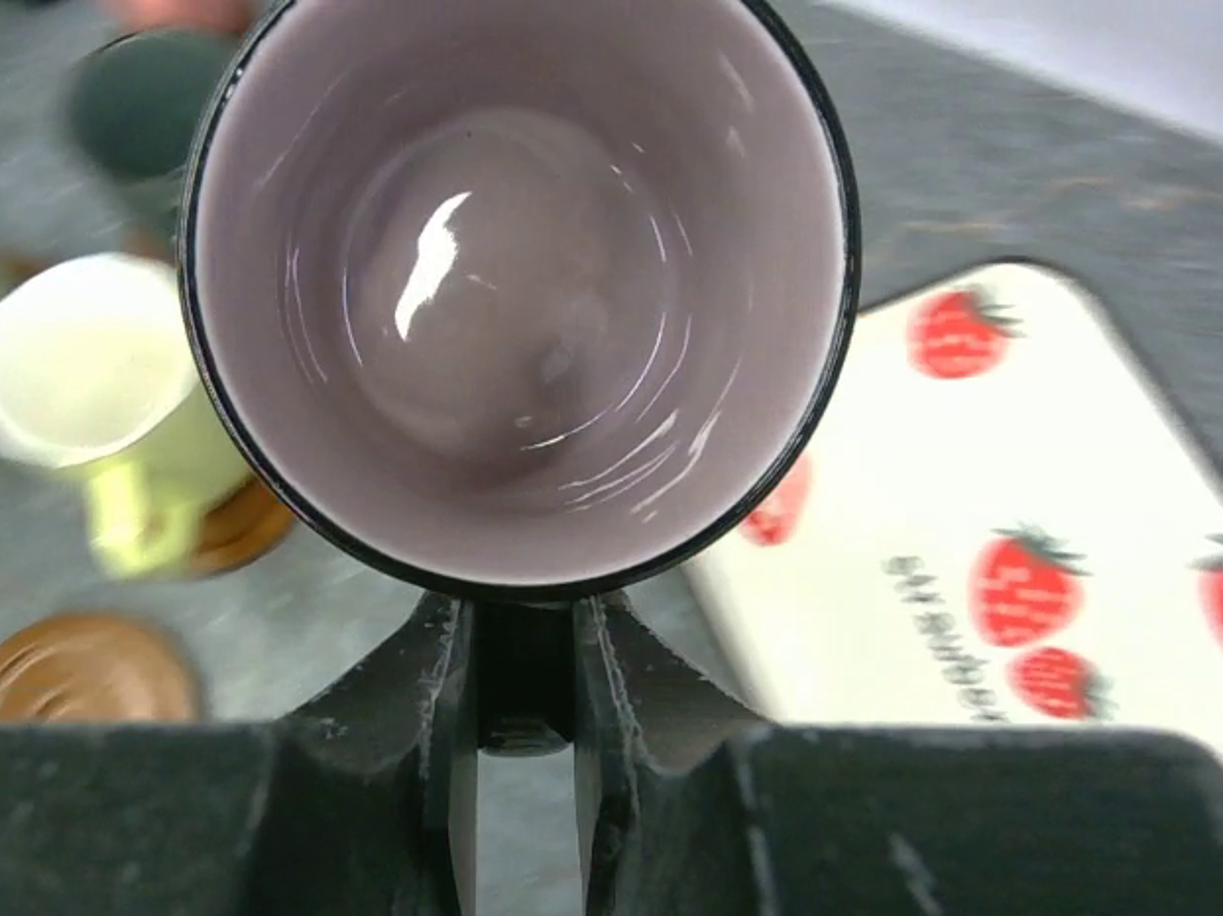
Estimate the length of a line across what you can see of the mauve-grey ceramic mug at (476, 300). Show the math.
True size ≈ 8.7 cm
Edge pixels: (181, 300), (854, 300)
Apparent size = 854 − 181 = 673 px
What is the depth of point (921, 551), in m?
0.409
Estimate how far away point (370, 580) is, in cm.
40.6
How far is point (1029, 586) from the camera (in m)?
0.404
